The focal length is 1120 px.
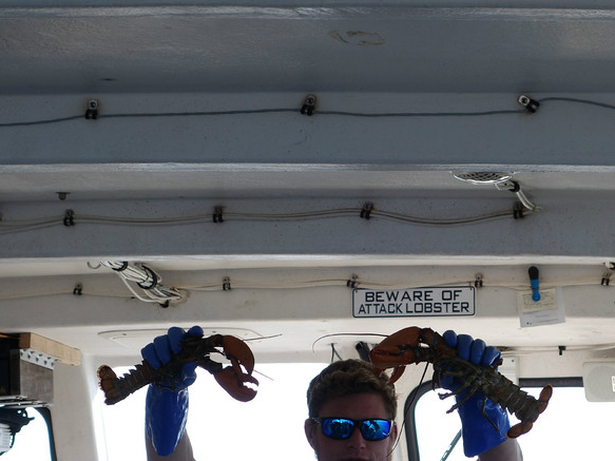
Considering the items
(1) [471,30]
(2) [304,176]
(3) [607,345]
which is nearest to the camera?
(1) [471,30]

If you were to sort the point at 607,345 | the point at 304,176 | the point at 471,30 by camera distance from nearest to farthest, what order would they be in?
1. the point at 471,30
2. the point at 304,176
3. the point at 607,345

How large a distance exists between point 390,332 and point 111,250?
1.96 meters

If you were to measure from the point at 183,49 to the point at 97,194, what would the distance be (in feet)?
4.92

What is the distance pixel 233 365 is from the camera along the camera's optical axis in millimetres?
2761

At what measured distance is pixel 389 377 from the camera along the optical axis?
2982 millimetres

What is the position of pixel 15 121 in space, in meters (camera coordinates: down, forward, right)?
(-0.29, 3.10, -0.79)

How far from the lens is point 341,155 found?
301cm

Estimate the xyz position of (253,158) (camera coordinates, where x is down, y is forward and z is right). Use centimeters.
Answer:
(-19, 304, -14)

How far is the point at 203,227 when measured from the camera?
13.6 feet

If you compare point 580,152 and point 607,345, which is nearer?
point 580,152

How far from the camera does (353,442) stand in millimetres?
2799

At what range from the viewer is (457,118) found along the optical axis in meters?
3.01

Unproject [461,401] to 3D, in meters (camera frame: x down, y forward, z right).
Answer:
(0.40, 2.62, 0.36)

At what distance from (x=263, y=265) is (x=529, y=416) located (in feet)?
9.24

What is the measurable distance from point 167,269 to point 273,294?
507 millimetres

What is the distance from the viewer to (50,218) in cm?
423

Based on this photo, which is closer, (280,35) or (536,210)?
(280,35)

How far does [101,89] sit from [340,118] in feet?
2.14

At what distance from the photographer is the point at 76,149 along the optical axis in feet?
10.1

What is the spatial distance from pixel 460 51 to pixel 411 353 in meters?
0.76

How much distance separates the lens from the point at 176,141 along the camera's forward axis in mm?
3070

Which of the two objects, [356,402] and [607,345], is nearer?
[356,402]
